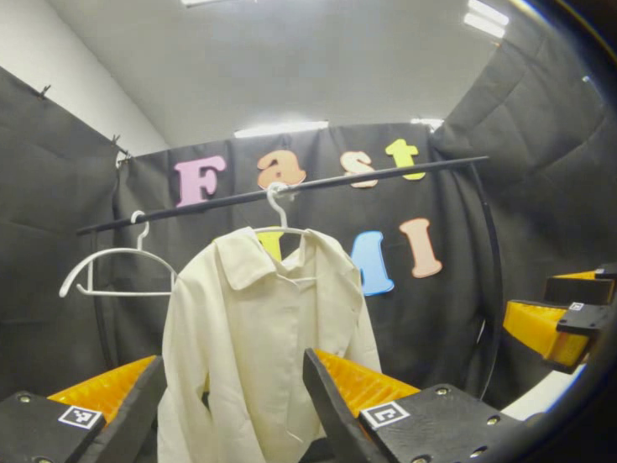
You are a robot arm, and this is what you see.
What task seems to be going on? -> Hanging clothes on a rack
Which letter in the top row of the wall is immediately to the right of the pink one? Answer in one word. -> a
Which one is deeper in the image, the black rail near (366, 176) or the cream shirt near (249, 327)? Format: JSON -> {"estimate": "black rail"}
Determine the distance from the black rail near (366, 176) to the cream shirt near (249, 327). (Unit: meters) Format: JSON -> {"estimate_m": 0.372}
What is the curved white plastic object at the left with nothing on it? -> An empty clothes hanger
